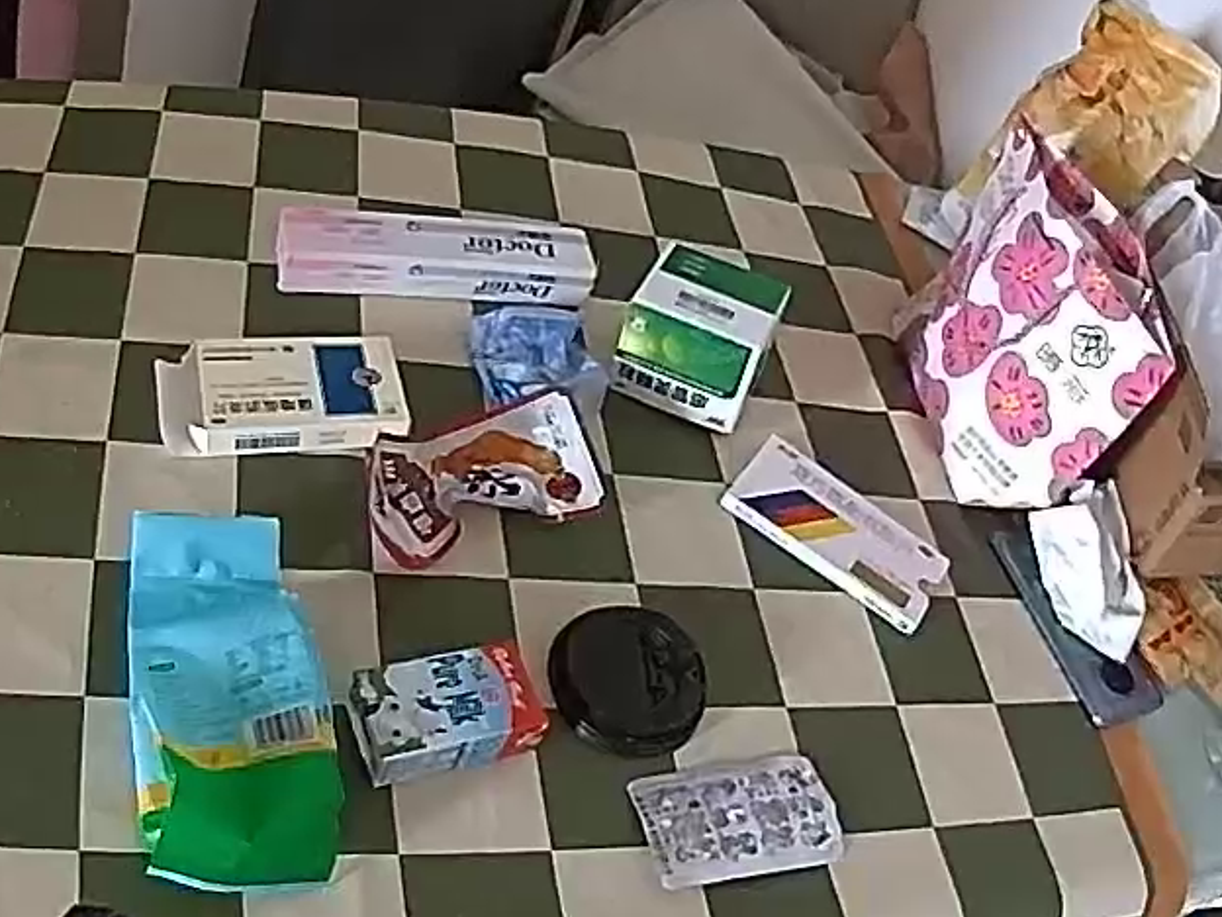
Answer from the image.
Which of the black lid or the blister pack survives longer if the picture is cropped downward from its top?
the blister pack
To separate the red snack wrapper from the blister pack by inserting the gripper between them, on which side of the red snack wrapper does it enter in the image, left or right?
right
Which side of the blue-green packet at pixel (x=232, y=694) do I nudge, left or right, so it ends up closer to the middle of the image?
left
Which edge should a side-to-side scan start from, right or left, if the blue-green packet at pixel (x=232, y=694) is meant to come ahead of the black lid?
left
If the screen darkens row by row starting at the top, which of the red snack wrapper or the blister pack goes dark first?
the red snack wrapper
